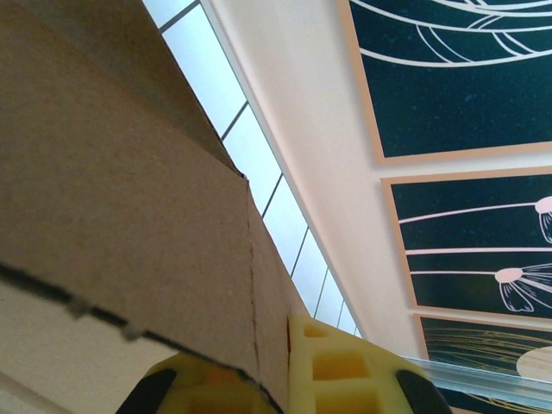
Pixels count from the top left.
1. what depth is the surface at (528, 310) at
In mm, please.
532 mm.
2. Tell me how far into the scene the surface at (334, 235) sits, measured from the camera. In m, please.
0.540 m.
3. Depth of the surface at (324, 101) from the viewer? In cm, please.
37.2 cm.
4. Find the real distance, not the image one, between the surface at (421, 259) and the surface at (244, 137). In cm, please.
34.4 cm.
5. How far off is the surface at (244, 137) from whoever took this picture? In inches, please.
13.7 in.
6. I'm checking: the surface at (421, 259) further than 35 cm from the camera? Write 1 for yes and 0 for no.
1
